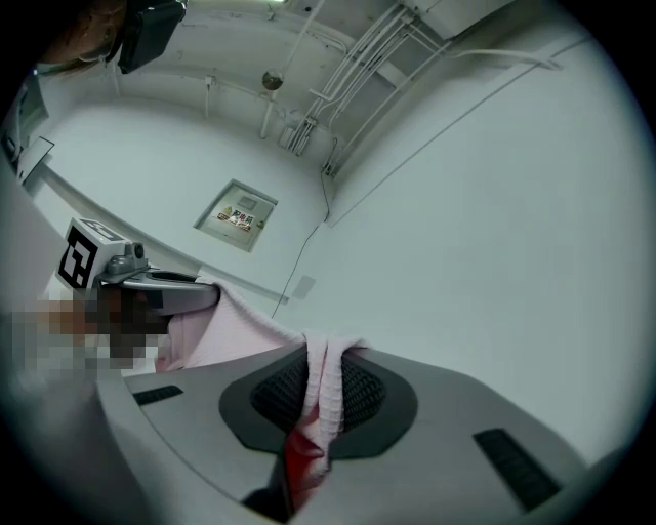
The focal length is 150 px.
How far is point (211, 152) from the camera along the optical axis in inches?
42.93

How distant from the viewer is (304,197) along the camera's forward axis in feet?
4.762

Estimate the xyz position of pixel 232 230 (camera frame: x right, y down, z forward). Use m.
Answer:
(-0.716, -0.270, 1.053)

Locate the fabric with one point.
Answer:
(317, 400)

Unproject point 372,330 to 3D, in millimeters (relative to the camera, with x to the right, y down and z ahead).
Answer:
(142, 201, 450)

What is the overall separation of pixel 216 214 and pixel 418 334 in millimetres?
1392

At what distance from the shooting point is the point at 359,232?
810 mm

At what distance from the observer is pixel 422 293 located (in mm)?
361

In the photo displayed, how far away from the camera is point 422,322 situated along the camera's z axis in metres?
0.326

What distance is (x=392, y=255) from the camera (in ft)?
1.715

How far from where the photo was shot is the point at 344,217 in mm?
1095

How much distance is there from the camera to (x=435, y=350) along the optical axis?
0.884ft

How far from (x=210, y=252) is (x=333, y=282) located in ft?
2.833

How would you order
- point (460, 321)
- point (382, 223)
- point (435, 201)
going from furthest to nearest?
point (382, 223), point (435, 201), point (460, 321)

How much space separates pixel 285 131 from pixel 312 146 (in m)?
0.341

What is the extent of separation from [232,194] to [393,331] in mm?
1450

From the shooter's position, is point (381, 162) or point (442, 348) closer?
point (442, 348)

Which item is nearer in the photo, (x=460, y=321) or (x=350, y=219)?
(x=460, y=321)
